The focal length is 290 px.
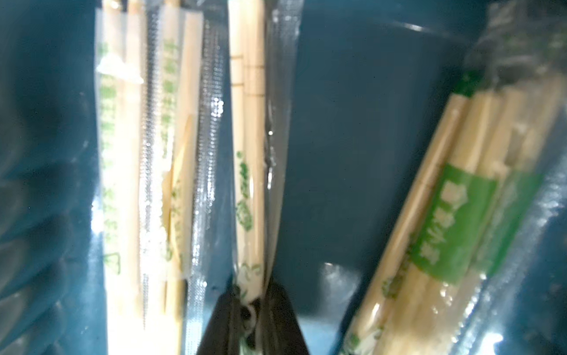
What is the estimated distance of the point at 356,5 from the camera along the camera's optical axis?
70mm

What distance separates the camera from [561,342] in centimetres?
9.7

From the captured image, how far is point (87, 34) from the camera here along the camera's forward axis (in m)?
0.067

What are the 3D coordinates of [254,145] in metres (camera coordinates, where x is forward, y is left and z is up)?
(0.077, 0.008, 0.008)

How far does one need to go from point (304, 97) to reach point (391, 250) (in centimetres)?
4.8

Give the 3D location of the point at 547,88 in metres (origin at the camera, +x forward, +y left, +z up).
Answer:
(0.075, -0.061, 0.020)

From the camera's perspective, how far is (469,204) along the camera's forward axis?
0.082 metres

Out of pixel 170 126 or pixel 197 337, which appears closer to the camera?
pixel 170 126

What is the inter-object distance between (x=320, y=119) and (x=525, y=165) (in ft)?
0.165

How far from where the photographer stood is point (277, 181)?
83 mm

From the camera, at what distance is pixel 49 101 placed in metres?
0.067

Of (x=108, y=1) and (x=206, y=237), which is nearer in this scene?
(x=108, y=1)

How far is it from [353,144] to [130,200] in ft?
0.210

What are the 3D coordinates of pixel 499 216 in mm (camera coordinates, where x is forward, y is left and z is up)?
(86, -55, -9)

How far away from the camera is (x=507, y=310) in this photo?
0.101 metres

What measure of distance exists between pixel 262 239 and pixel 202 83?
0.044m

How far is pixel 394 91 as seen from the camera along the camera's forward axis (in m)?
0.078

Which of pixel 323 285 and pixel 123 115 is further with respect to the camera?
pixel 323 285

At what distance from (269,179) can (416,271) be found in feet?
0.155

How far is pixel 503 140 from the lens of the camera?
7.9 cm

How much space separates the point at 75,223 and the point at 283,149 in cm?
6.7
